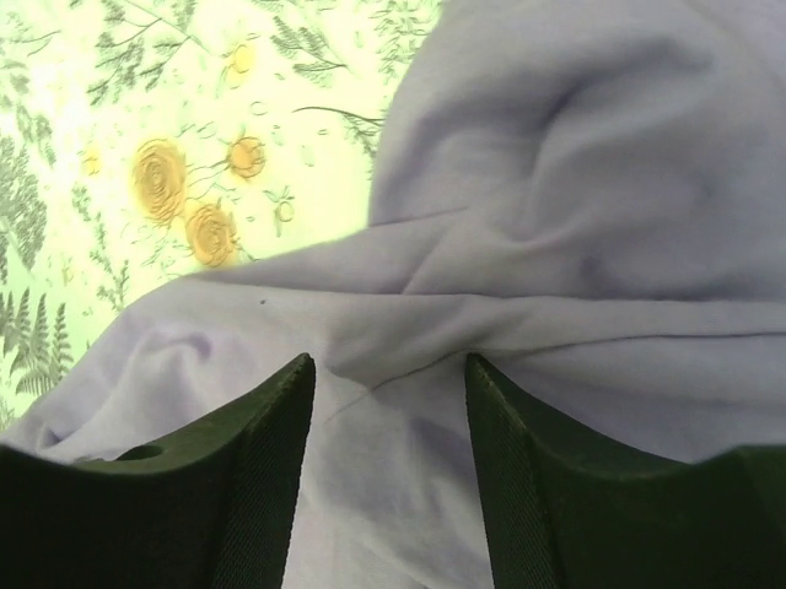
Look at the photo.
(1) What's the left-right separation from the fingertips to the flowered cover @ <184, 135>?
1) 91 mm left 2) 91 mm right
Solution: 1) 91 mm left
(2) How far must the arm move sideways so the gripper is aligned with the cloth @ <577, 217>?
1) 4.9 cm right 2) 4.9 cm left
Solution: 1) 4.9 cm right
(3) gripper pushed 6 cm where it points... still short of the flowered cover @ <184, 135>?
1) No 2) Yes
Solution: 2) Yes
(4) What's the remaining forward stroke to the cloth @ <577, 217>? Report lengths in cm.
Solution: 1.6 cm
